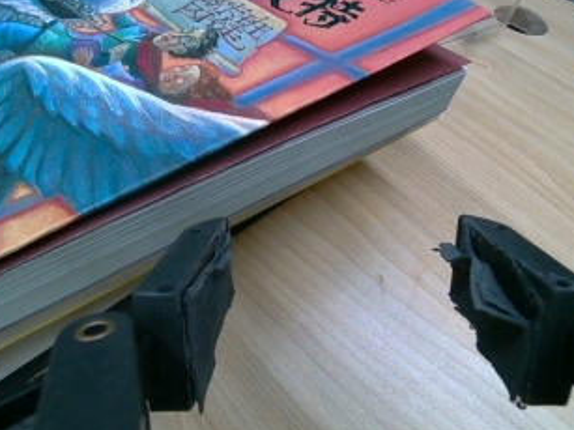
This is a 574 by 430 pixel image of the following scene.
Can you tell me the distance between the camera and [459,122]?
0.807 feet

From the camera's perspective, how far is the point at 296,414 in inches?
5.61

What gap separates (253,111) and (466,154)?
16.8cm

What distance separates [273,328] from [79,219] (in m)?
0.09

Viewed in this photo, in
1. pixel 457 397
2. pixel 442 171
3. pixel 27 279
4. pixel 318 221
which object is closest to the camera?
pixel 27 279

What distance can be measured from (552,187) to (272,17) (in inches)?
7.24

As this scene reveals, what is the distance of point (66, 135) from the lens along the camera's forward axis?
0.10 meters

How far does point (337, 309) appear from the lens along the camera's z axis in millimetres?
167

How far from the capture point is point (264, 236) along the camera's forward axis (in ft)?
0.60

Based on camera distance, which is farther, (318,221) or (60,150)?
(318,221)

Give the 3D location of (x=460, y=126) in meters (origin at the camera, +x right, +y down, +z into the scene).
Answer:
(0.107, -0.055, 0.244)

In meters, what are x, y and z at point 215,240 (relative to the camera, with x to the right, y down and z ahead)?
(-0.015, 0.005, 0.089)

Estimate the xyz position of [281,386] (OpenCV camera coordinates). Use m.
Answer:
(-0.002, 0.062, 0.148)

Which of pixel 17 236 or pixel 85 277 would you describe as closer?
pixel 17 236

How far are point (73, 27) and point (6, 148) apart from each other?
5.9cm

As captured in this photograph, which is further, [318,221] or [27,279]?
[318,221]

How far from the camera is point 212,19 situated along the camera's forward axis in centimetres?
13.9

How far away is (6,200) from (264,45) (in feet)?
0.27

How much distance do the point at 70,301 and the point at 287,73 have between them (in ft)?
0.28

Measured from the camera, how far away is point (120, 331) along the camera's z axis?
6.5 cm

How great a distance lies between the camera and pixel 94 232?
0.09 meters

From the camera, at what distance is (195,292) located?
73mm

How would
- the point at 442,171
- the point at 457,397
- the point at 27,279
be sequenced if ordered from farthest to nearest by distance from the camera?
the point at 442,171 → the point at 457,397 → the point at 27,279
